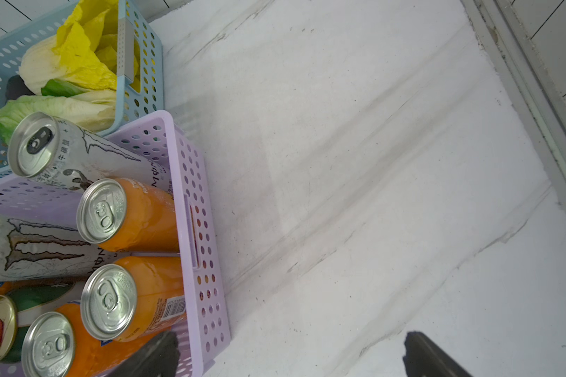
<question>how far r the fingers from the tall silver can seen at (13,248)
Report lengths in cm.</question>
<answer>about 27.0 centimetres</answer>
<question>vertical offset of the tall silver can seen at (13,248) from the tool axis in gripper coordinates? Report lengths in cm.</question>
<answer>3.2 centimetres down</answer>
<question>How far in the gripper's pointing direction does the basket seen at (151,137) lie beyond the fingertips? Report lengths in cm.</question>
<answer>about 22.0 centimetres</answer>
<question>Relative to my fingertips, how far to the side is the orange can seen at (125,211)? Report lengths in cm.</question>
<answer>14.2 centimetres to the left</answer>
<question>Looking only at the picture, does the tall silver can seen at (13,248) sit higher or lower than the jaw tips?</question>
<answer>higher</answer>
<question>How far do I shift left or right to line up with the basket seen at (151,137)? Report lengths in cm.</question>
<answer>16.8 centimetres to the left</answer>
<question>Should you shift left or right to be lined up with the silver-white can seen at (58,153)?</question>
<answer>left</answer>
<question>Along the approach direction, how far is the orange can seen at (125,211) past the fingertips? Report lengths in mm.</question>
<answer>about 114 millimetres</answer>
